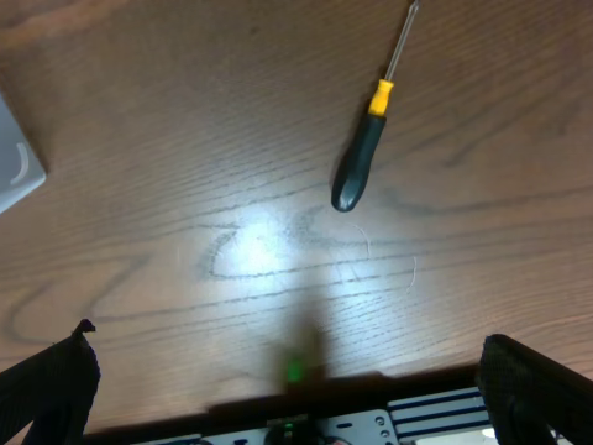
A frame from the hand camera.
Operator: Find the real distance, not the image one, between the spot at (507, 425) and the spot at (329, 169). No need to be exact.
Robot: about 24 cm
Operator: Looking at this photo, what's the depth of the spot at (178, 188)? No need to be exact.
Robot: about 32 cm
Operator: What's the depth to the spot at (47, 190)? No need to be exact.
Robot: about 33 cm
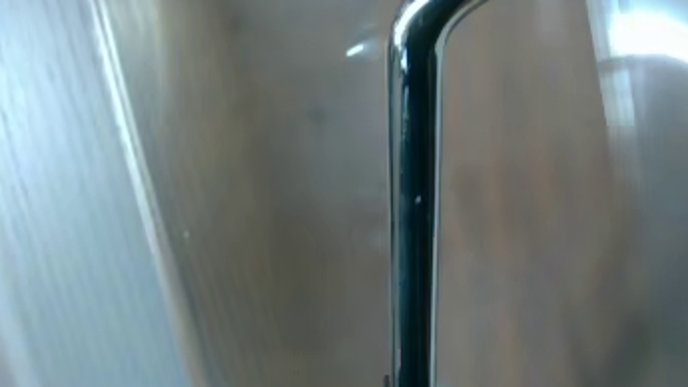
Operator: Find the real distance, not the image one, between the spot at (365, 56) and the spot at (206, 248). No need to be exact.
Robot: about 8 cm
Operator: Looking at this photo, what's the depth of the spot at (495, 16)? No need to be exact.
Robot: about 22 cm
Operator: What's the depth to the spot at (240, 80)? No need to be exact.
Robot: about 22 cm
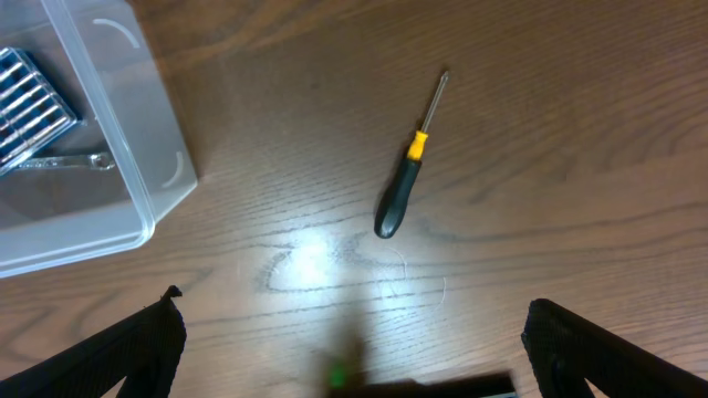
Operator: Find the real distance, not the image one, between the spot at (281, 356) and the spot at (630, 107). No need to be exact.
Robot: about 40 cm
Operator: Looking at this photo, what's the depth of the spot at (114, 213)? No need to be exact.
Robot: about 35 cm
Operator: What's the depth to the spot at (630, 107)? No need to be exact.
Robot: about 29 cm
